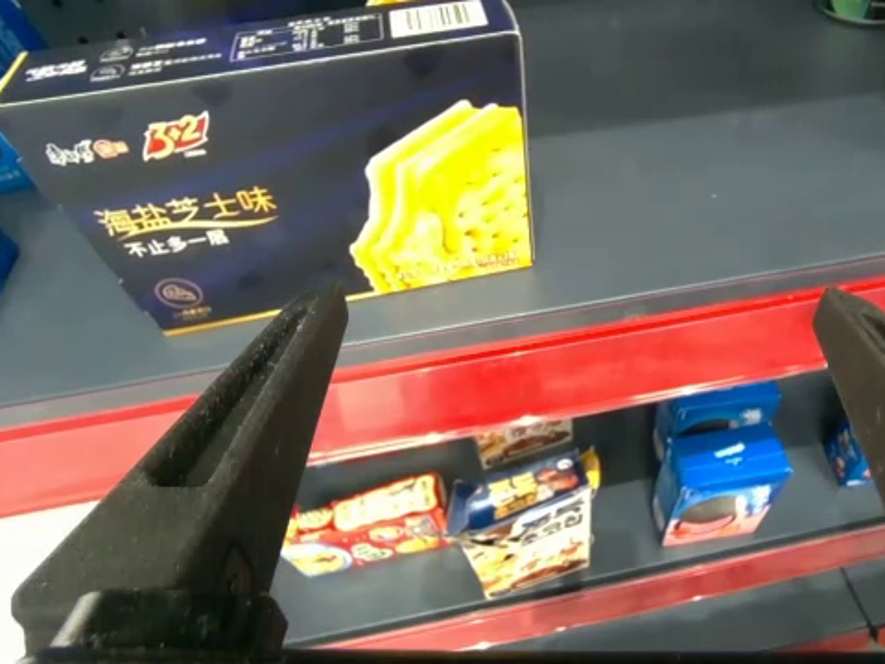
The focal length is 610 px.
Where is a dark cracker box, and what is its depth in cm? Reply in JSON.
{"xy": [294, 157], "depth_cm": 20.8}
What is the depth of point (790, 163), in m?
0.309
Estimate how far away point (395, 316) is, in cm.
25.8
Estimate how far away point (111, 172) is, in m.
0.200
